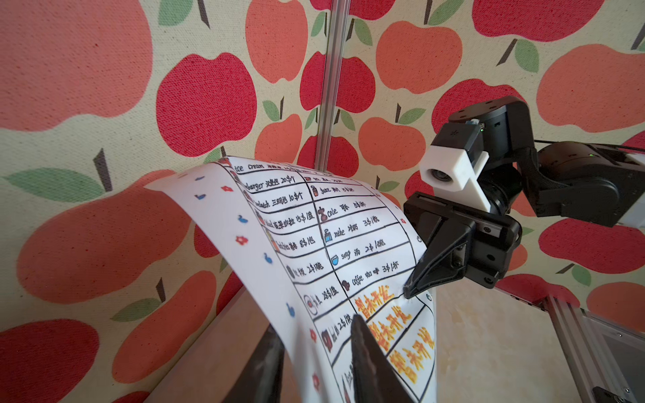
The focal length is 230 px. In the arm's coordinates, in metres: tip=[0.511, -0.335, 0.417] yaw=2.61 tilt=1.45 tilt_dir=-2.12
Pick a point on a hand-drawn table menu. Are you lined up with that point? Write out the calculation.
Hand-drawn table menu: pixel (321, 248)
Where the gripper would land if it went straight down: (316, 335)
Offset right in the image ~ 0.003 m
Offset up in the image ~ 0.055 m
Image right, in the arm's axes = (cos(yaw), sin(yaw)) = (cos(2.61), sin(2.61)) = (-0.862, 0.507)
Image up, in the arm's axes = (-sin(yaw), cos(yaw)) = (-0.507, -0.862)
Move = offset right * image right + offset up * image up = 0.003 * (-0.862, 0.507) + 0.055 * (-0.507, -0.862) = (-0.030, -0.046) m
Goal = tip + move = (0.511, -0.335) + (-0.030, -0.046) = (0.481, -0.381) m
Length of the move = sqrt((-0.030)**2 + (-0.046)**2) = 0.055 m
Lined up (within 0.02 m)? 0.055 >= 0.02, so no
